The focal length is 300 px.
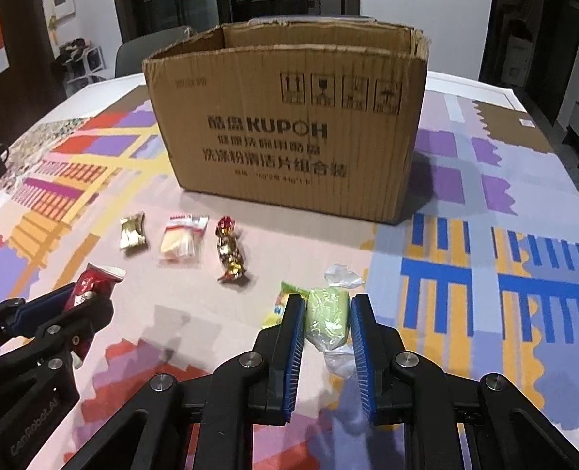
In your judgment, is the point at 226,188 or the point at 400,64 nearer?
the point at 400,64

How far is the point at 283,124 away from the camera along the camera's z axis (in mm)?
210

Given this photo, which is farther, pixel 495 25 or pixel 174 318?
pixel 495 25

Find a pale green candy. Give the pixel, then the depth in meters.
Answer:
(326, 318), 0.114 meters

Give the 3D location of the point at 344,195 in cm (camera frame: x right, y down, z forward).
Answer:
(4.6, -3.3, 24.4)

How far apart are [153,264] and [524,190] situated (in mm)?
403

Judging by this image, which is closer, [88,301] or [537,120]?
[88,301]

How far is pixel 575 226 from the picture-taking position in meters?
0.218

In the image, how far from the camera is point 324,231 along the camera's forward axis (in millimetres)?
260

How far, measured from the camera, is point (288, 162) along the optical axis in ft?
0.777

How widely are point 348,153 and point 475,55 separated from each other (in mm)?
1320

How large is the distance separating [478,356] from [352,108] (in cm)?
19.3

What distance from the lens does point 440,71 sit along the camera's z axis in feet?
3.633

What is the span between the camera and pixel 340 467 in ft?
0.448

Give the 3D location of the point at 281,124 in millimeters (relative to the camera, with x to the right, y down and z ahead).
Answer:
(-8, -81, 211)

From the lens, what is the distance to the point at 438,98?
0.439 meters

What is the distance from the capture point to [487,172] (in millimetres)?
291

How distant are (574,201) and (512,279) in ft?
0.610
